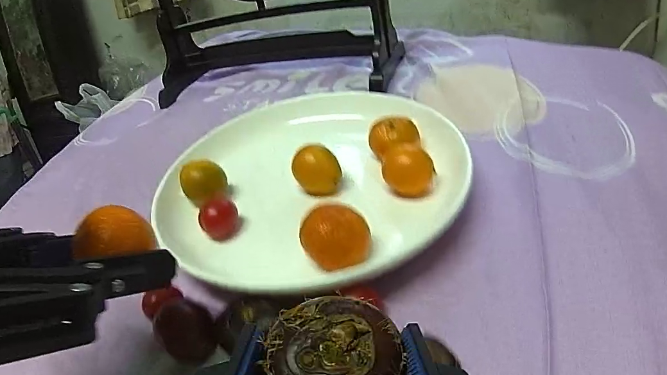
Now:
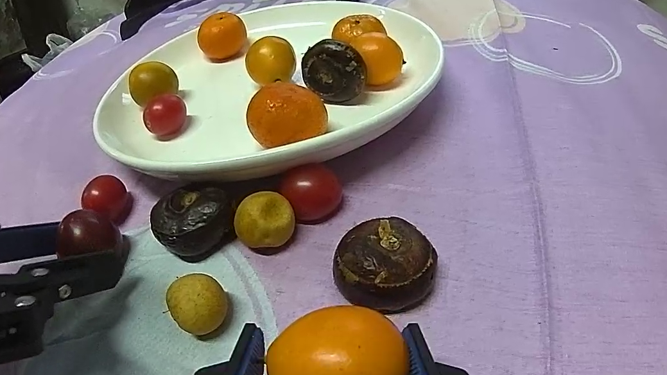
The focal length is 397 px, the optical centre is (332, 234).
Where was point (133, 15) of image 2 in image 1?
[170, 84]
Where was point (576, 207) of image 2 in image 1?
[580, 312]
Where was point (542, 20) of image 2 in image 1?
[562, 102]
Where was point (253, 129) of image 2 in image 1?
[307, 250]
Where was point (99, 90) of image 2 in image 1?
[145, 170]
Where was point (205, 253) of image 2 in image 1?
hidden
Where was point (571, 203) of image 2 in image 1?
[576, 309]
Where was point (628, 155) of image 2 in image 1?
[633, 254]
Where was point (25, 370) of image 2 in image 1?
out of view
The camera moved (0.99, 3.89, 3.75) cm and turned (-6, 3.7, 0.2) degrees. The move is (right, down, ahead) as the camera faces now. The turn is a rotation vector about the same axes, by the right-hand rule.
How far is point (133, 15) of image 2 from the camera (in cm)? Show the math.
In image 1: (170, 84)
Lens distortion: too large to triangulate
Depth: about 48.8 cm
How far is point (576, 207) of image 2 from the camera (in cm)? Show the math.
In image 1: (580, 312)
Lens distortion: too large to triangulate
Depth: about 17.7 cm
